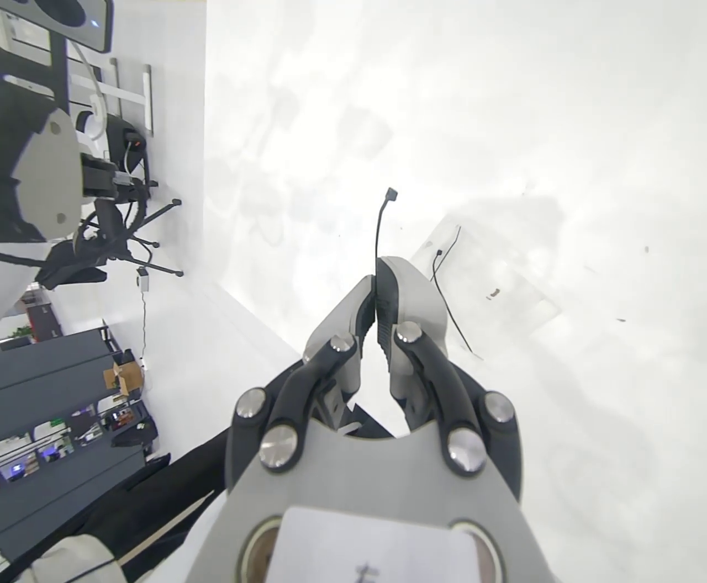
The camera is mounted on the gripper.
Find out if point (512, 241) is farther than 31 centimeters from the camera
nope
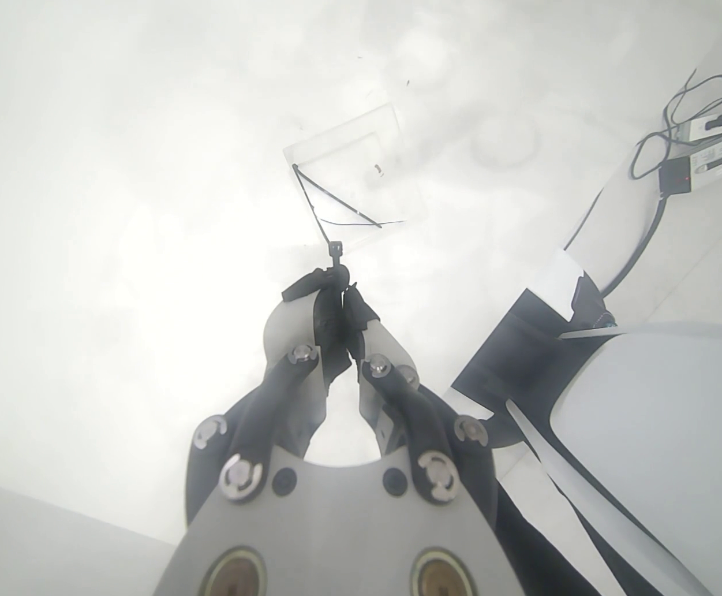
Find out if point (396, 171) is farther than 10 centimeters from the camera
yep
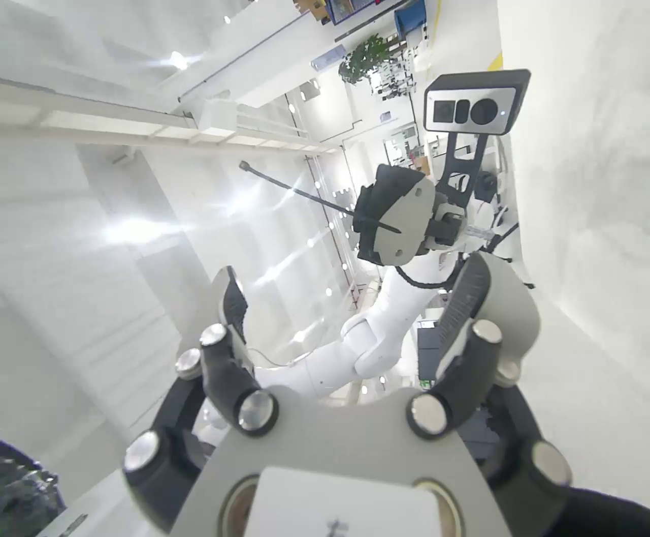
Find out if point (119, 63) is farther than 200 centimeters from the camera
yep
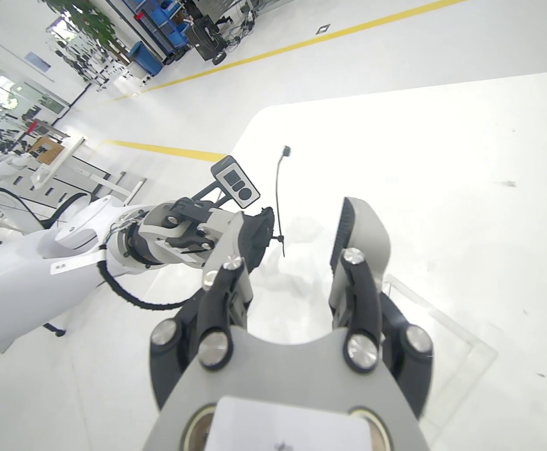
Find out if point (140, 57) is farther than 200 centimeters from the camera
yep
